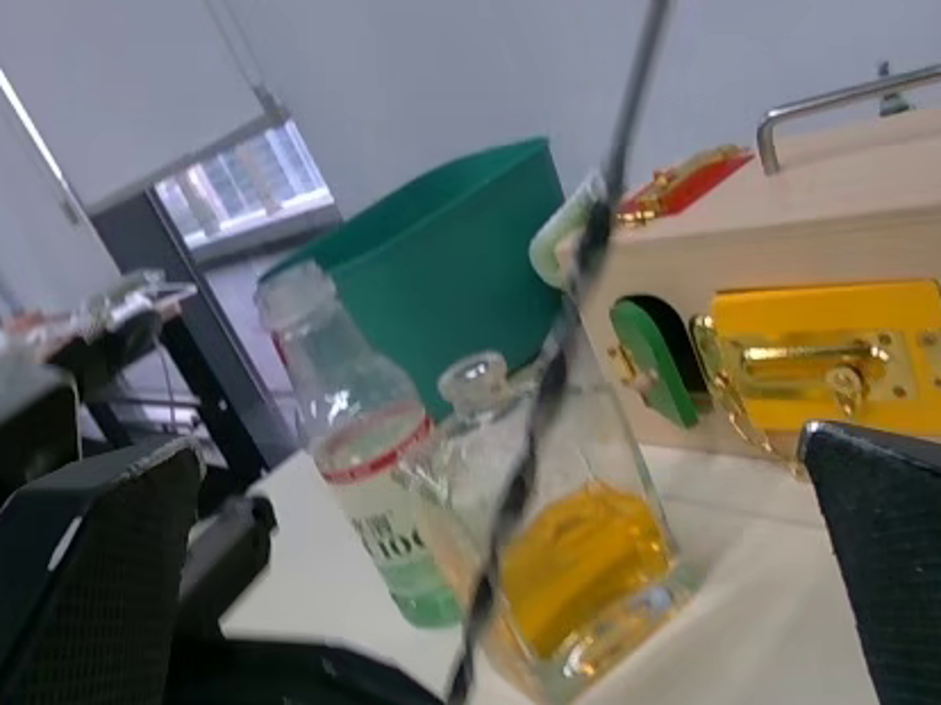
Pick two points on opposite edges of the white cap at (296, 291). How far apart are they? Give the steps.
Real span ≈ 3.6 cm
Opposite edges: (259, 314), (325, 274)
Span in the image = √((325 - 259)² + (314 - 274)²) = 77 px
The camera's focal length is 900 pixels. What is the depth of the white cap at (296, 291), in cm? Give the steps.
Depth = focal length · real span / span in the image = 900 · 3.6 / 77 = 42.1 cm
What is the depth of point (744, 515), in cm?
42.7
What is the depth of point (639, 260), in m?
0.456
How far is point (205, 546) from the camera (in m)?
0.204
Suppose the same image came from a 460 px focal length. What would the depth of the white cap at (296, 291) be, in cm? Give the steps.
Depth = focal length · real span / span in the image = 460 · 3.6 / 77 = 21.5 cm
